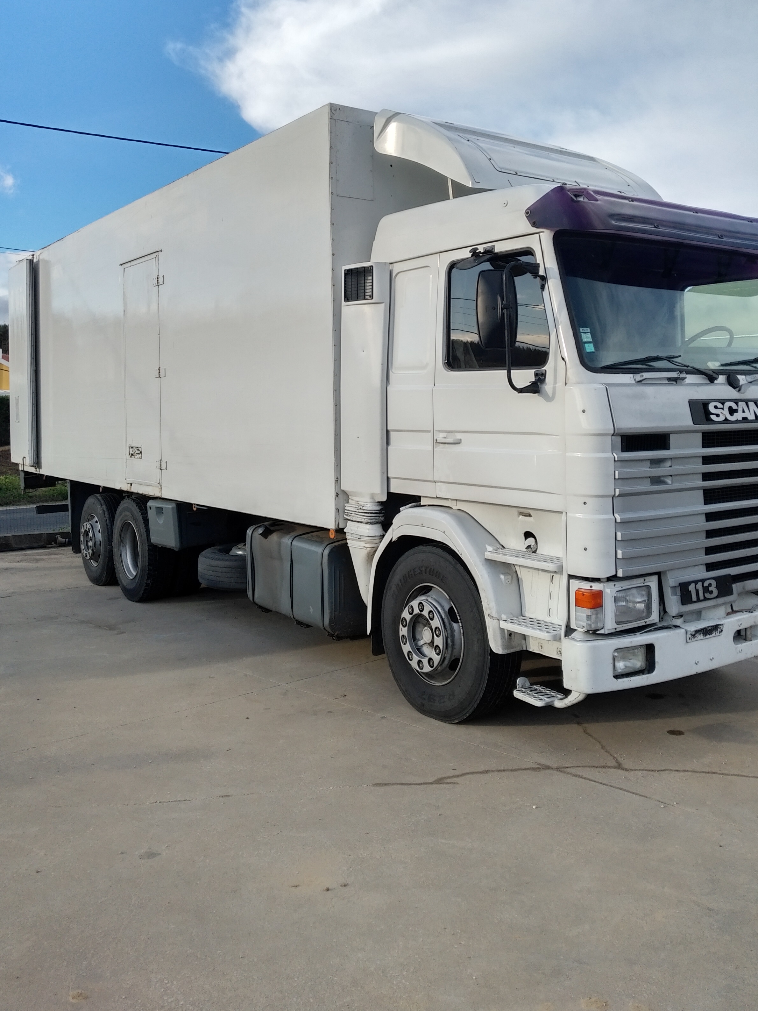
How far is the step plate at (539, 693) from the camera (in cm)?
473.2
